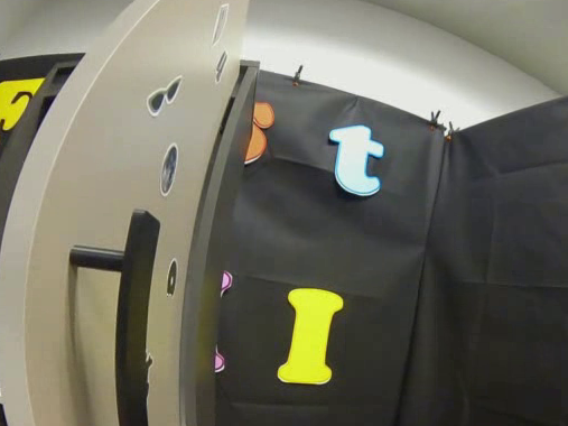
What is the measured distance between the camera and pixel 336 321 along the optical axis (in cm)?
102.1

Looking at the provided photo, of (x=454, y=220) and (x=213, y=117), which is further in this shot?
(x=454, y=220)

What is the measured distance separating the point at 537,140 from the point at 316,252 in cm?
77.5

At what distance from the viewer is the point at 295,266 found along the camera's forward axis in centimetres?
104.1

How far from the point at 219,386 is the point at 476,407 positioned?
0.727 m

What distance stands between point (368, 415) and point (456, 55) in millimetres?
1964

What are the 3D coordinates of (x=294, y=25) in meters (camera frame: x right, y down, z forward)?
(-0.013, -0.884, 1.307)

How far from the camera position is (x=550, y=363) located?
0.575 metres

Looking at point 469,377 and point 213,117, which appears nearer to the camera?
point 213,117

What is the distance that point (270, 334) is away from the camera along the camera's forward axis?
97.4cm

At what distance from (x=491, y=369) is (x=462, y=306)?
0.775ft

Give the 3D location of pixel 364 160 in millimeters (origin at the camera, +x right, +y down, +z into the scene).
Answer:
(260, -203, 1176)

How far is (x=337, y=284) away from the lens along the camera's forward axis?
105.3 centimetres

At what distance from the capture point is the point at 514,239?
0.822m

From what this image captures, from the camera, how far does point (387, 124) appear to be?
127.7cm

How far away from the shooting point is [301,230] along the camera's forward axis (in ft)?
3.528

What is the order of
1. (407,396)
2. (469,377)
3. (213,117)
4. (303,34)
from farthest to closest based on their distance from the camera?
(303,34) → (407,396) → (469,377) → (213,117)
